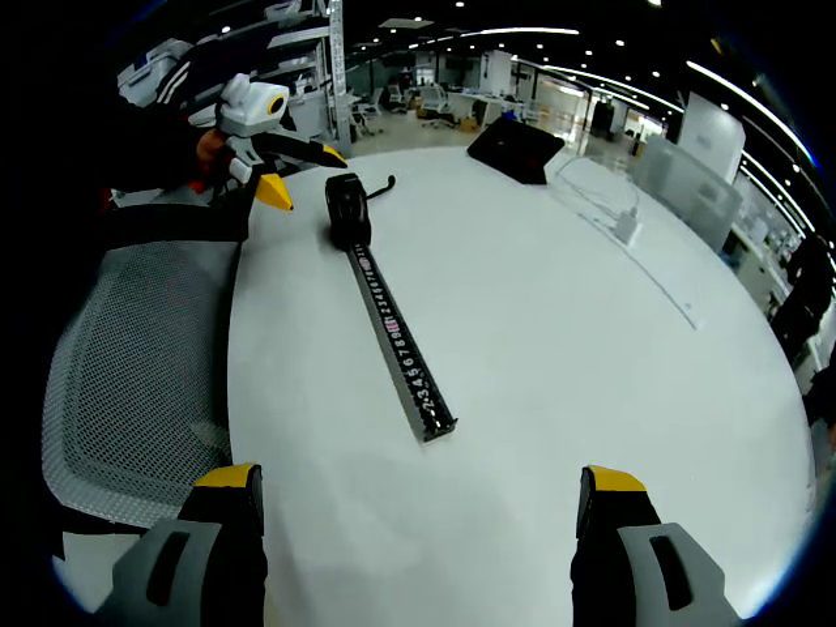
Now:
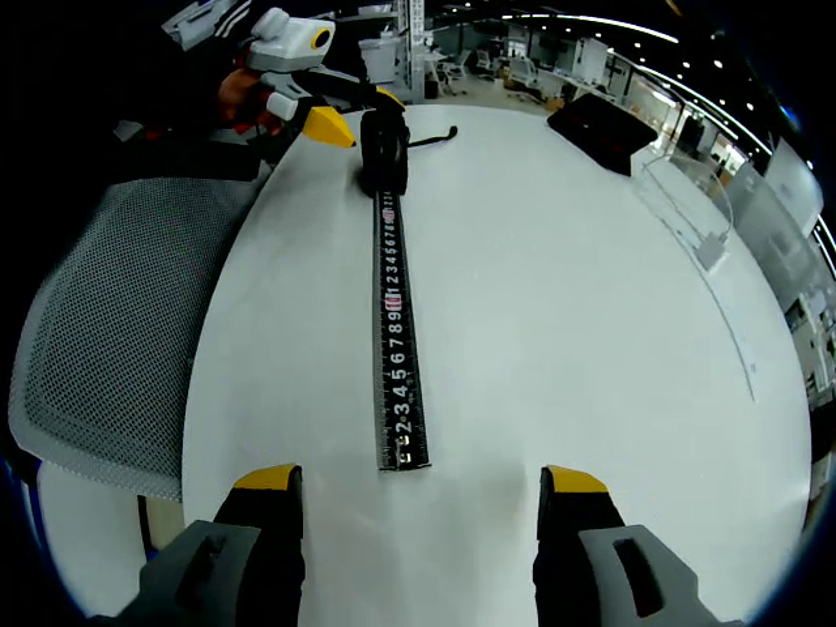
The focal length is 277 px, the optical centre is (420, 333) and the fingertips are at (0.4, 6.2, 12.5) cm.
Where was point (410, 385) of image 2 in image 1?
[424, 376]
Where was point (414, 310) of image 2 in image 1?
[410, 329]
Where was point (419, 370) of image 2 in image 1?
[428, 367]
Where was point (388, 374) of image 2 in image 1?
[406, 373]
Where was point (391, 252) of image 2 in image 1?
[377, 291]
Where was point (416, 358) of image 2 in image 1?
[422, 359]
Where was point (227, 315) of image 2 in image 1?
[249, 360]
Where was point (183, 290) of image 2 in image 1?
[192, 343]
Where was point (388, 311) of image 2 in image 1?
[390, 332]
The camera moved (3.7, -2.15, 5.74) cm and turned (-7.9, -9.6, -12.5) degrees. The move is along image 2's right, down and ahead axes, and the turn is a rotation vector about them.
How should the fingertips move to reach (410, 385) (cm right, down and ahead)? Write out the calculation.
Same point in image 1: (424, 376)
Lens distortion: small
With the camera's turn undone = (424, 376) rotated by (7.9, 9.6, 12.5) degrees = (465, 343)
Parallax in x = 465 - 410 = 55 px
Pixels from centre = 465 - 420 = 45 px
Depth = (focal length * move right - pixels from centre * move ahead) / parallax = (277 * 3.7 - 45 * 5.74) / 55 = (1024.9 - 258.3) / 55 = 766.6 / 55 = 13.9 cm
Right of the camera = (x - centre x) * depth / focal length = (410 - 420) * 13.9 / 277 = -0.5 cm
Down from the camera = (y - centre y) * depth / focal length = (385 - 333) * 13.9 / 277 = 2.6 cm
Offset = (right, down, depth) - fingertips = (-0.5, 2.6, 13.9) - (0.4, 6.2, 12.5) = (-0.9, -3.6, 1.4) cm
Is that point where the fingertips would close? no
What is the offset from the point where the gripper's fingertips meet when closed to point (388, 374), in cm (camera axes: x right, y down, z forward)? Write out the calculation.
Same point in image 1: (406, 373)
Lens distortion: small
With the camera's turn undone = (406, 373) rotated by (7.9, 9.6, 12.5) degrees = (448, 336)
Parallax in x = 448 - 388 = 60 px
Pixels from centre = 448 - 420 = 28 px
Depth = (focal length * move right - pixels from centre * move ahead) / parallax = (277 * 3.7 - 28 * 5.74) / 60 = (1024.9 - 160.72) / 60 = 864.18 / 60 = 14.4 cm
Right of the camera = (x - centre x) * depth / focal length = (388 - 420) * 14.4 / 277 = -1.7 cm
Down from the camera = (y - centre y) * depth / focal length = (374 - 333) * 14.4 / 277 = 2.1 cm
Offset = (right, down, depth) - fingertips = (-1.7, 2.1, 14.4) - (0.4, 6.2, 12.5) = (-2.1, -4.1, 1.9) cm
Is that point where the fingertips would close? no
